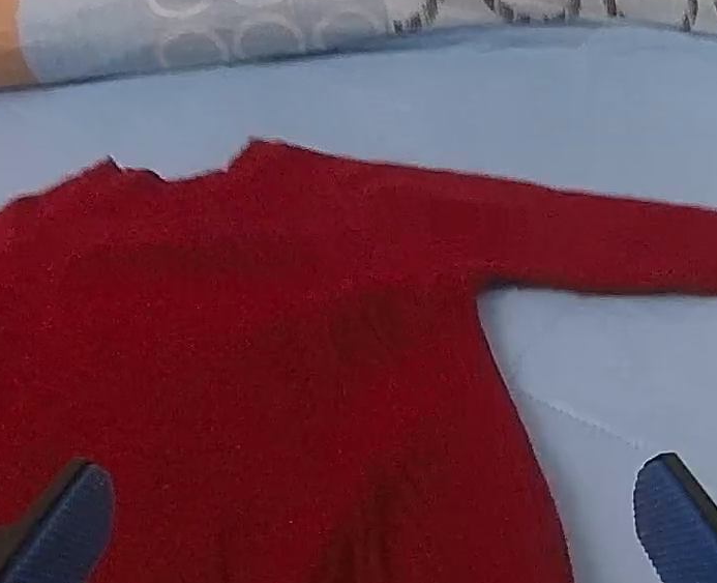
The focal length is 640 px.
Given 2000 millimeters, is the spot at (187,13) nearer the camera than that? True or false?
true
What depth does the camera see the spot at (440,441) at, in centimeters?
The camera sees the spot at (440,441) at a depth of 32.8 centimeters.
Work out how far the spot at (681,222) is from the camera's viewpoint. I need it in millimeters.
The spot at (681,222) has a depth from the camera of 484 millimeters.
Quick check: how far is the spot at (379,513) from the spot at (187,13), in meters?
The straight-line distance between the spot at (379,513) and the spot at (187,13) is 0.681 meters.
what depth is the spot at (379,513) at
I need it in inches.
The spot at (379,513) lies at roughly 11.7 inches from the camera.
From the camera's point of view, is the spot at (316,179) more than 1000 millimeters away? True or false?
false
